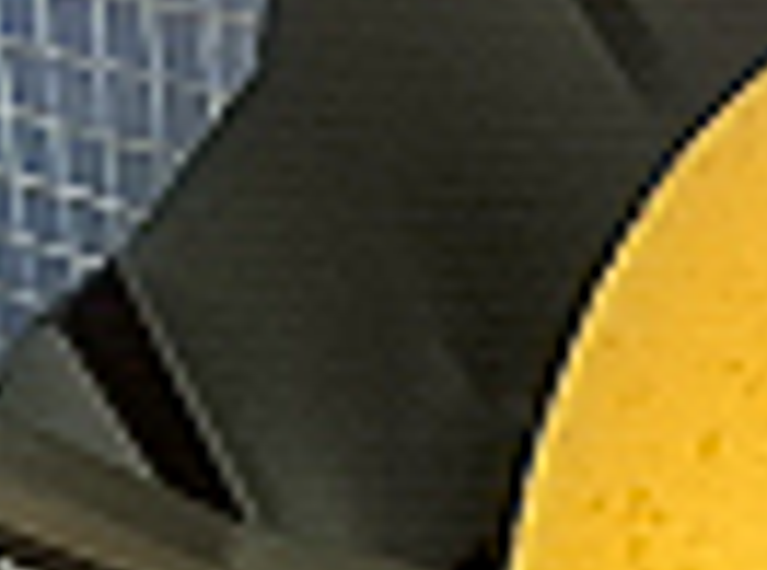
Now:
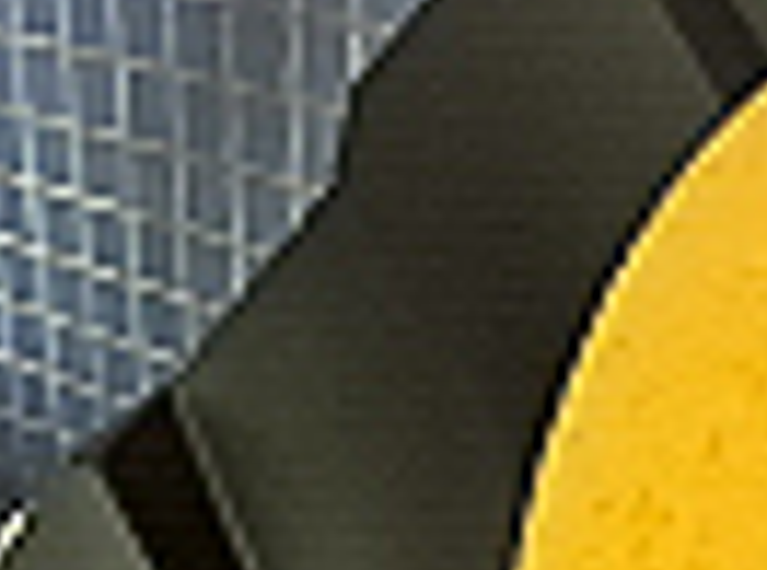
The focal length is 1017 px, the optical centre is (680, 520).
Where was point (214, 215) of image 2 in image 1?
[140, 123]
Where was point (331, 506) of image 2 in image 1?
[266, 349]
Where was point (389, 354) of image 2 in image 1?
[311, 212]
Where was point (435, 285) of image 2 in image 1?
[347, 144]
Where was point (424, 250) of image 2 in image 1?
[336, 115]
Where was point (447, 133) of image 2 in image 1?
[350, 16]
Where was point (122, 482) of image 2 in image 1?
[81, 339]
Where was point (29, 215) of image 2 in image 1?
out of view
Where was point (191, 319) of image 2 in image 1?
[121, 225]
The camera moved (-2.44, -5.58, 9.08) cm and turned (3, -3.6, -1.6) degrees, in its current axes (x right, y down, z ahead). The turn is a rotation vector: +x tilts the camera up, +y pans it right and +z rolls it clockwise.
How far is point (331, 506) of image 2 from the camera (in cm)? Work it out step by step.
Match in image 1: (266, 349)
Lens distortion: small
Without the rotation = (266, 349) rotated by (-3, 3.6, 1.6) degrees = (346, 396)
Parallax in y = 396 − 506 = -110 px
Pixels from centre = 396 − 520 = -124 px
Depth = (focal length × move down − pixels from centre × move ahead) / parallax = (1017 × (-5.58) − (-124) × 9.08) / (-110) = (-5674.86 − (-1125.92)) / (-110) = -4548.94 / (-110) = 41.4 cm
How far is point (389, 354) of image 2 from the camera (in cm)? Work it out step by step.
Match in image 1: (311, 212)
Lens distortion: small
Without the rotation = (311, 212) rotated by (-3, 3.6, 1.6) degrees = (394, 266)
Parallax in y = 266 − 354 = -88 px
Pixels from centre = 266 − 520 = -254 px
Depth = (focal length × move down − pixels from centre × move ahead) / parallax = (1017 × (-5.58) − (-254) × 9.08) / (-88) = (-5674.86 − (-2306.32)) / (-88) = -3368.54 / (-88) = 38.3 cm
